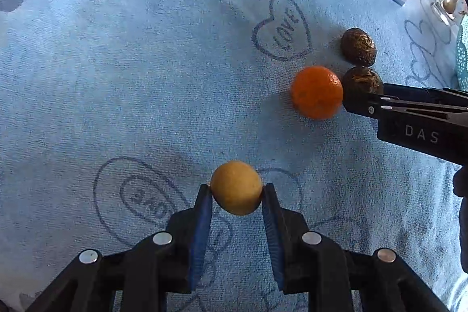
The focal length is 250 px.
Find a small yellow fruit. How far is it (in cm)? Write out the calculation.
Pixel: (236, 192)
Endpoints: (217, 167), (257, 207)
Apparent span = √((257 - 217)² + (207 - 167)²) = 57 px
True span ≈ 2.7 cm
Distance = focal length · true span / apparent span = 250 · 2.7 / 57 = 11.8 cm
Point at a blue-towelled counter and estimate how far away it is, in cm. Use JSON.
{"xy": [118, 72], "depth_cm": 17.5}
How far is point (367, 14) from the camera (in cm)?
24.2
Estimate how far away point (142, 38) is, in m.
0.19
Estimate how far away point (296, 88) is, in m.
0.18
